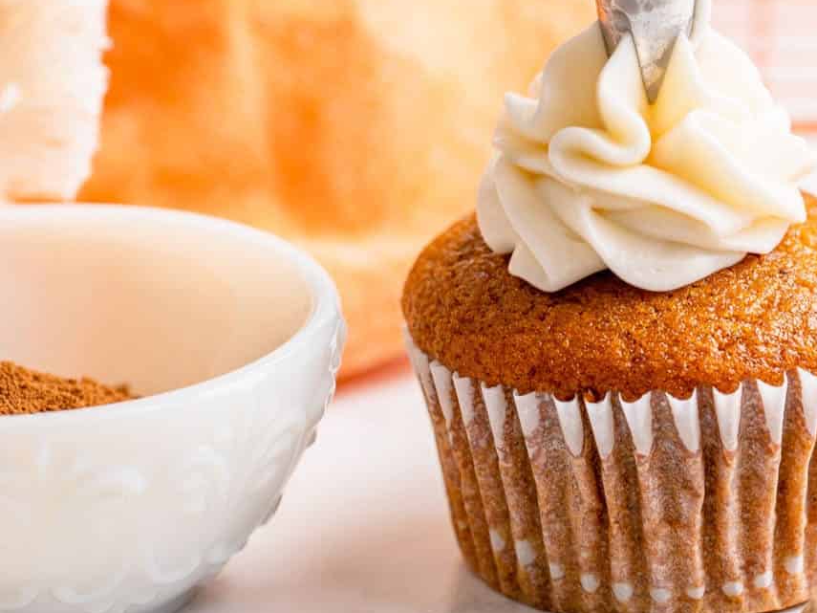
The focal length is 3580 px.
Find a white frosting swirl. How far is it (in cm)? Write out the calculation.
Position in the image: (640, 165)
Edges: (479, 193), (805, 145)
Span in pixels = √((805 - 479)² + (193 - 145)²) = 330 px
True span ≈ 4.3 cm
Distance = focal length · true span / span in pixels = 3580 · 4.3 / 330 = 46.6 cm
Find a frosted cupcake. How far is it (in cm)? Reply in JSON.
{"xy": [662, 352], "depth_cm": 45.3}
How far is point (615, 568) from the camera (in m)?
0.47
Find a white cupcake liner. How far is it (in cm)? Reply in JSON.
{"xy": [679, 484], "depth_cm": 45.7}
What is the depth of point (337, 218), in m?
0.55
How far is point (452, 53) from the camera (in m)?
0.57
